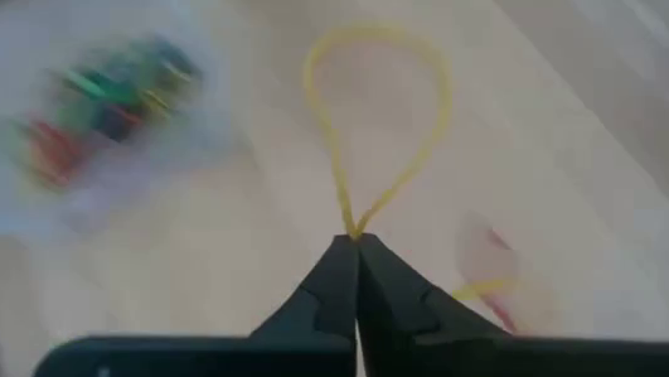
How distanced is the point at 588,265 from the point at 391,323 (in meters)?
0.263

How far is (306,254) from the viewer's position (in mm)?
284

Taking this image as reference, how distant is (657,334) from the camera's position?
0.264 metres

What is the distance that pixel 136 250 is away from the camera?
0.943 feet

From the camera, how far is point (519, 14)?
0.343 m

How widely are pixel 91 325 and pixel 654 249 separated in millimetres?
384

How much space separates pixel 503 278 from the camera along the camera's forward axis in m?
0.276

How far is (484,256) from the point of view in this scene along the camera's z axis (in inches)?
11.07

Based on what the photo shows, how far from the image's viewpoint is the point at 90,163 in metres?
0.307

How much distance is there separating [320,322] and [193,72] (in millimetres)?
317

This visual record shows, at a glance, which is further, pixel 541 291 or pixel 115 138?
pixel 115 138

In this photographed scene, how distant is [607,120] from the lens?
0.311m

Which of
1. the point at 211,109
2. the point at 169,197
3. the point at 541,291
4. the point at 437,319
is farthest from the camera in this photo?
the point at 211,109

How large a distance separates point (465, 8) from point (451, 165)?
0.466 ft

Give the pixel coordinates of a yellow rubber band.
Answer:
[377, 106]

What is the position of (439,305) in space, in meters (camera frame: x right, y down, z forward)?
(0.017, 0.020, 0.070)

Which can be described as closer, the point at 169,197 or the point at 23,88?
the point at 169,197

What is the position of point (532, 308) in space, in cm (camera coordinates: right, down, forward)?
(12.7, 7.7, 27.0)
